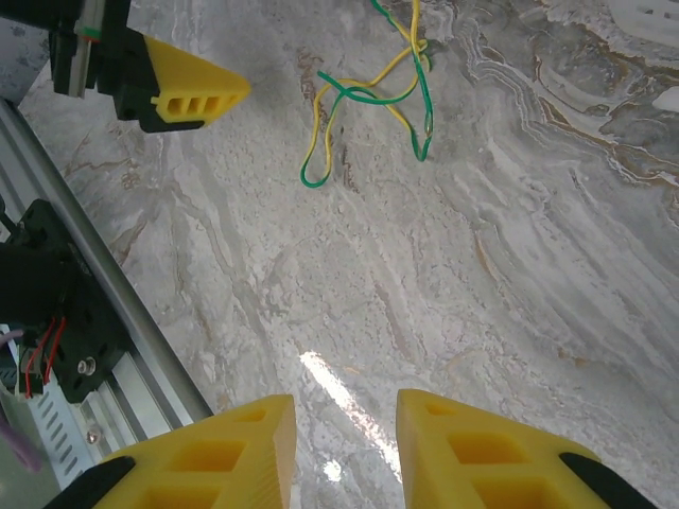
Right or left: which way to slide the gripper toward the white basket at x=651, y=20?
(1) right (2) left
1
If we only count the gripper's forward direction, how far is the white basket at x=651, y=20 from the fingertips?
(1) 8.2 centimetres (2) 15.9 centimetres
2
